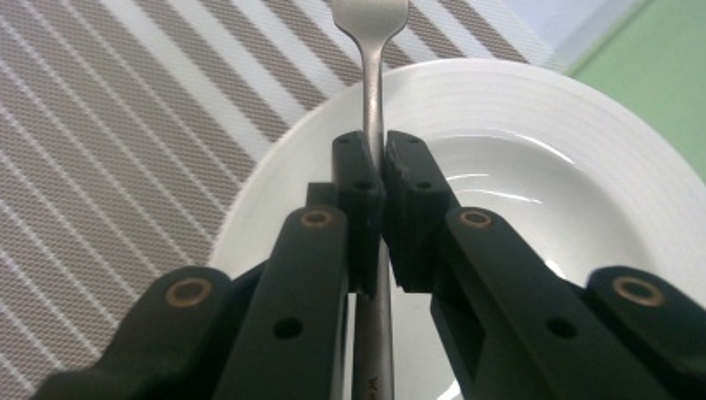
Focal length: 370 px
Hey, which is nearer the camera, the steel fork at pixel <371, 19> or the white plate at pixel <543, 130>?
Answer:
the steel fork
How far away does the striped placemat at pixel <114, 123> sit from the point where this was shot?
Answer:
0.161 m
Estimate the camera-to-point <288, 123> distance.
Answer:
0.170 m
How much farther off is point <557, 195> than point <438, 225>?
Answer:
0.082 m
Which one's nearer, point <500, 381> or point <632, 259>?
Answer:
point <500, 381>
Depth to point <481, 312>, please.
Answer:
0.063 m
